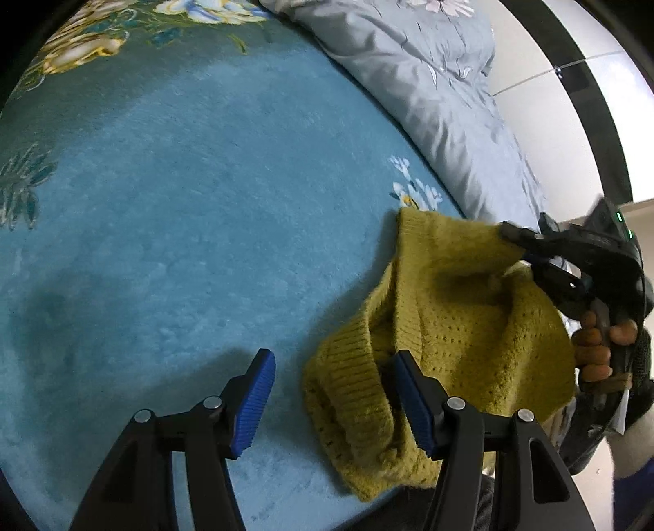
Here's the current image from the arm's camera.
Q: Can you tell how far the blue floral blanket at pixel (184, 204) is from the camera?
A: 11.8 cm
Q: What is the distance between the grey-blue quilt at pixel (429, 90) and the surface at (501, 155), measured point to point?
A: 37.9 cm
Q: Distance from camera to the grey-blue quilt at pixel (429, 90) minus distance to the olive-yellow knit sweater at pixel (442, 327): what is it?
A: 4.9 cm
Q: Say the depth of the surface at (501, 155).
A: 44.6 cm
Q: Please report the distance between the lens and the surface at (297, 432).
A: 13.4 cm
Q: What distance separates the surface at (240, 246) from the camera?
A: 13.6 cm
